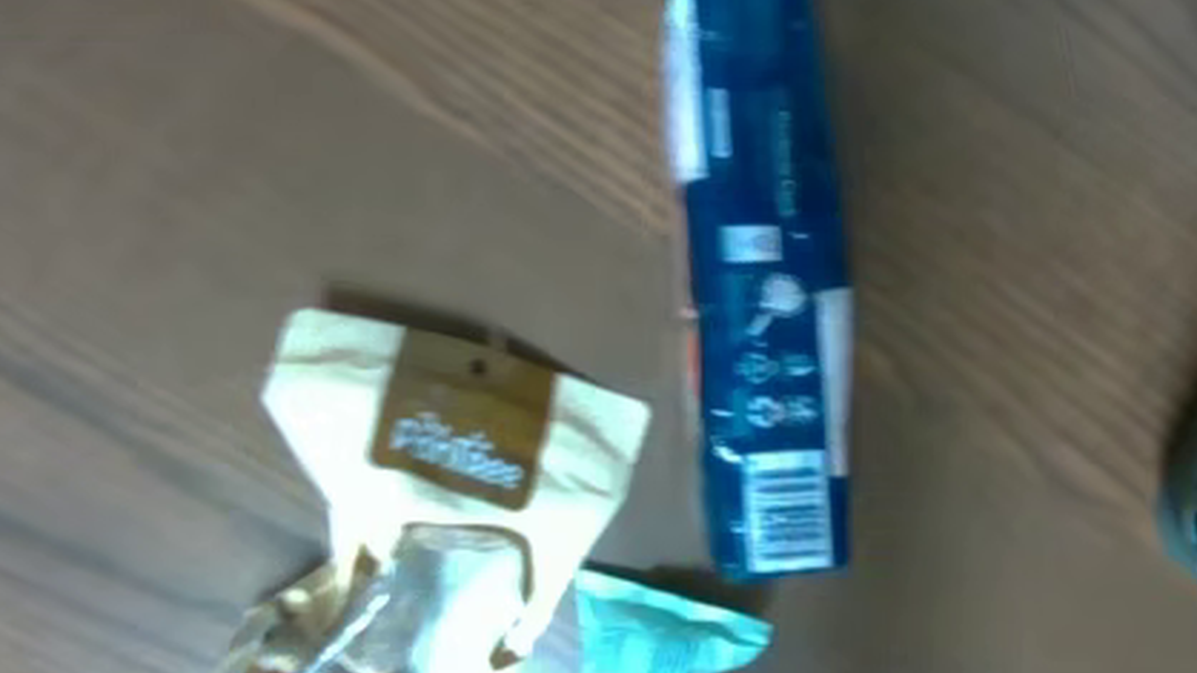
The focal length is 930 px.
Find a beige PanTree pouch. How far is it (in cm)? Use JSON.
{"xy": [468, 448], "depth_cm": 37.9}
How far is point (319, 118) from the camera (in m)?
0.409
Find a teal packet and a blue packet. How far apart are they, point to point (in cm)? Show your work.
Teal packet: pixel (660, 642), depth ~ 39.2 cm
Blue packet: pixel (740, 32), depth ~ 35.5 cm
Difference in the image plane ~ 24.4 cm
Depth difference = 39.2 - 35.5 = 3.7 cm
Distance = sqrt(difference in the image plane**2 + depth difference**2) = sqrt(24.4**2 + 3.7**2) = 24.7 cm
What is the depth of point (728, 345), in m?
0.361
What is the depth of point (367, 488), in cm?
36.4
